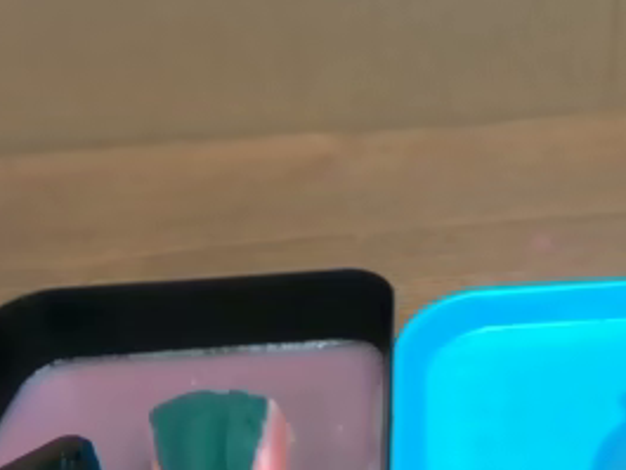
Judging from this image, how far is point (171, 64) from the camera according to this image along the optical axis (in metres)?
0.62

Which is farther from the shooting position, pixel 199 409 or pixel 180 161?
pixel 180 161

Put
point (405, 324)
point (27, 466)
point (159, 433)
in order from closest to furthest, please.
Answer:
1. point (27, 466)
2. point (159, 433)
3. point (405, 324)

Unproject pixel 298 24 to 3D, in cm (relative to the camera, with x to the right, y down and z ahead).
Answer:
(-0.9, -16.0, 59.2)

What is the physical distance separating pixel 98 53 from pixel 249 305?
321 mm

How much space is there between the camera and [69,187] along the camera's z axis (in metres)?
0.59

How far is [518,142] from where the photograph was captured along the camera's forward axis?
0.56 meters

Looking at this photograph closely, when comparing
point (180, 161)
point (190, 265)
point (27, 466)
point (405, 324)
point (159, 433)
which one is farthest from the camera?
point (180, 161)

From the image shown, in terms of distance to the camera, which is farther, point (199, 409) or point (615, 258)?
point (615, 258)

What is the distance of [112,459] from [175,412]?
0.144ft

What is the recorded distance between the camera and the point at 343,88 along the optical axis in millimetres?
612

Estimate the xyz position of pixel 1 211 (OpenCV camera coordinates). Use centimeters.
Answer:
(-20.4, -1.7, 56.9)

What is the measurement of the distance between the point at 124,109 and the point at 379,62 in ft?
0.67

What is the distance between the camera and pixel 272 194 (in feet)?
1.76

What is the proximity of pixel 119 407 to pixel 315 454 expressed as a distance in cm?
9.8

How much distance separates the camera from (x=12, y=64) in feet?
2.08

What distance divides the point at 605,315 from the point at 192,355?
0.674 feet

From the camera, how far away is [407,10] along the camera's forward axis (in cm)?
57.6

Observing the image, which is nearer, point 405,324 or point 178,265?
point 405,324

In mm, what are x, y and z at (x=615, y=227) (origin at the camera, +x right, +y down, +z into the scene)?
(182, -4, 441)

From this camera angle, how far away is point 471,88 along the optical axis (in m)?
0.60

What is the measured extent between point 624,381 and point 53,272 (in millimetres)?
333

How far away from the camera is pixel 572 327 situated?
14.48 inches
